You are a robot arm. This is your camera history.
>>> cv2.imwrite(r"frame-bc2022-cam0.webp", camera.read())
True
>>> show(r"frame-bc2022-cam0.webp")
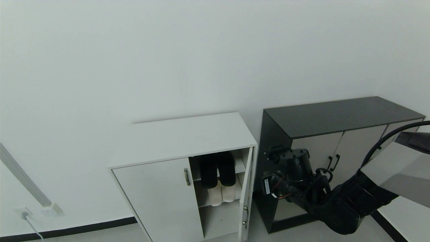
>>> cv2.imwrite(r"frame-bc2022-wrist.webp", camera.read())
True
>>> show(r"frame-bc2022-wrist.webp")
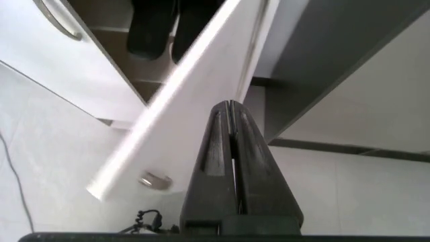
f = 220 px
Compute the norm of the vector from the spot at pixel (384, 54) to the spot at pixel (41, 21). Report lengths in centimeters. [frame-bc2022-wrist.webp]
54.4
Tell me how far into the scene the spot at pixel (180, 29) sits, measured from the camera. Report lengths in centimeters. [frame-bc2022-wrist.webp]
44.0
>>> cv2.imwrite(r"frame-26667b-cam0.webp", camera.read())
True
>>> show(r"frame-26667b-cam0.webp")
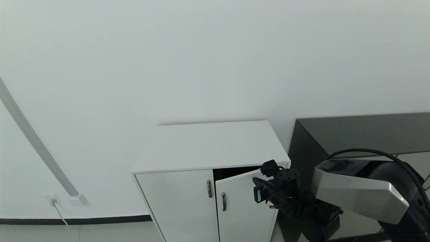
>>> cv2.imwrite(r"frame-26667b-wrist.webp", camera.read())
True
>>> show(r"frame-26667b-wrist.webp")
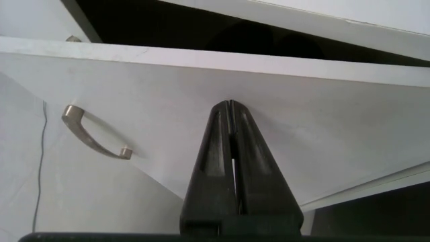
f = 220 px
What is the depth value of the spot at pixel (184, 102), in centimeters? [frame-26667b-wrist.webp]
16.9
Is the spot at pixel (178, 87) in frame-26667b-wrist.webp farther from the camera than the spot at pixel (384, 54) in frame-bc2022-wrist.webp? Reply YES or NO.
NO
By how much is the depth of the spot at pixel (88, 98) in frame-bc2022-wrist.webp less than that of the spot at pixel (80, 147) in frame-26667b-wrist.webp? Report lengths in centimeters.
28.0
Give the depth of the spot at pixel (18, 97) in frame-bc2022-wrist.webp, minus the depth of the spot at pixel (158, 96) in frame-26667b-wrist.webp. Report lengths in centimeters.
91.6
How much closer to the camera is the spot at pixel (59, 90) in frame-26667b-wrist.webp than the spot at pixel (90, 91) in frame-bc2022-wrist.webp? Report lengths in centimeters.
48.6
